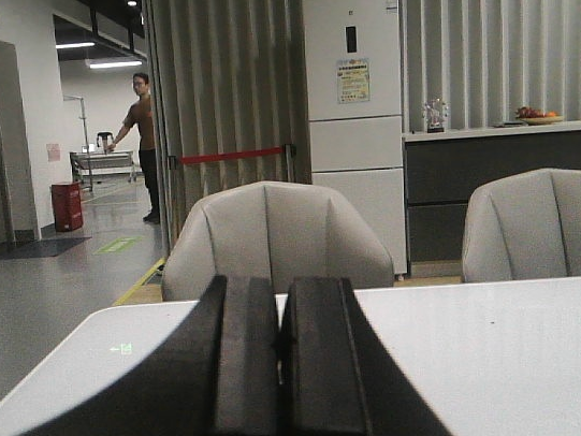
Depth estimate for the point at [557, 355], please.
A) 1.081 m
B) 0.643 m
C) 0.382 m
B
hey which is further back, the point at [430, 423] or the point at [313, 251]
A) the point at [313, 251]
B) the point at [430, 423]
A
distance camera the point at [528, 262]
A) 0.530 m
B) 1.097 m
B
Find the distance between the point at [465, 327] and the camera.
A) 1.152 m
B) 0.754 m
B
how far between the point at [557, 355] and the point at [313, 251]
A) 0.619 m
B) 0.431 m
A
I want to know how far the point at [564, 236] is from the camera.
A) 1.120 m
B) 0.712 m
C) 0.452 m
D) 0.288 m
A
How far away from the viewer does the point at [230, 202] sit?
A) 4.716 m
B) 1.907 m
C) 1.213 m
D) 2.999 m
C
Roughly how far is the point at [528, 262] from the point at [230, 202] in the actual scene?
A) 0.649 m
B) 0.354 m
A
